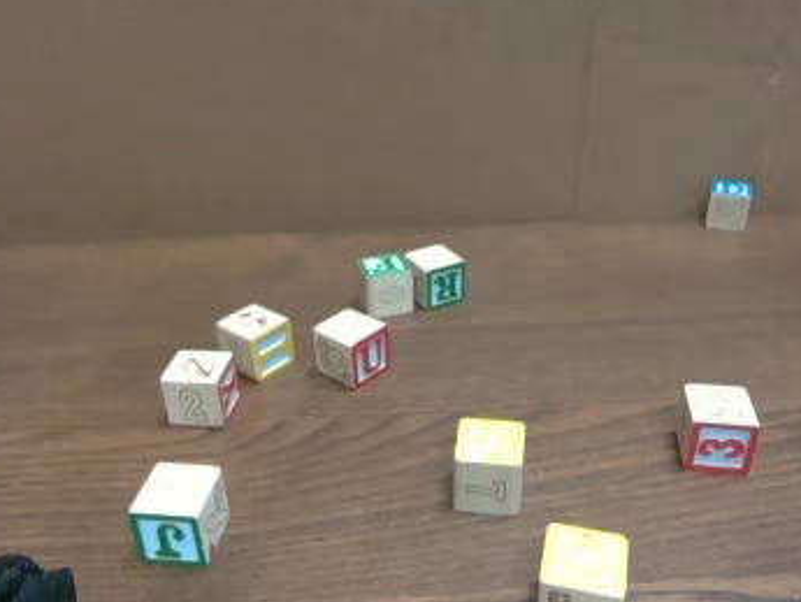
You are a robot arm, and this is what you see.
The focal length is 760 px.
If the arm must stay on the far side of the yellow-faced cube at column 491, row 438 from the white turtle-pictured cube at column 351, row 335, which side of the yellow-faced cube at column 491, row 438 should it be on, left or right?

right

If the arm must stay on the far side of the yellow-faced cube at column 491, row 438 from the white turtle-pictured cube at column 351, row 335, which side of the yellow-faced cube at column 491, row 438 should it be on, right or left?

right

